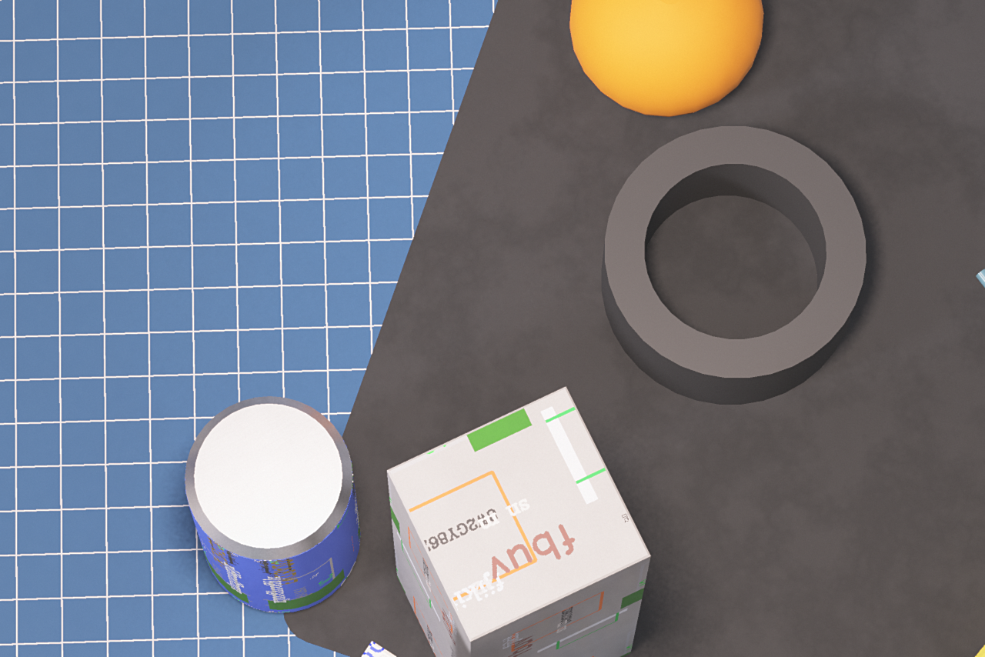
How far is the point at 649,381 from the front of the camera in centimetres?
177.7

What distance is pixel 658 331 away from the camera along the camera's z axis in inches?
68.20

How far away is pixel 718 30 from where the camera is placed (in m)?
1.74

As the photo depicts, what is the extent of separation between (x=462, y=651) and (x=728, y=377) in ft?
0.66

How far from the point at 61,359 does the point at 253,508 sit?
0.18m

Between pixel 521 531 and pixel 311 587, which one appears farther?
pixel 311 587

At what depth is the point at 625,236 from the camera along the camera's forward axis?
174.2cm

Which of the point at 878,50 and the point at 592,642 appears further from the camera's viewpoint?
the point at 878,50

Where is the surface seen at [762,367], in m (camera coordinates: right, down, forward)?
(0.111, 0.016, 1.729)

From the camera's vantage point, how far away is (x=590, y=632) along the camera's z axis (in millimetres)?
1647

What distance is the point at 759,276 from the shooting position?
1.79m

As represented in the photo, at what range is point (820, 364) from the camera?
176.8 cm

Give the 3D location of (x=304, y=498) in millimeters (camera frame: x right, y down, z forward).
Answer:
(-74, 66, 1639)

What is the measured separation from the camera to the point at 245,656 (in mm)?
1747

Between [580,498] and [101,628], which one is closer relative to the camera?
[580,498]

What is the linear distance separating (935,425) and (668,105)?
17.7 cm

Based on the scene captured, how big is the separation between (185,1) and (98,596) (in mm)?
265
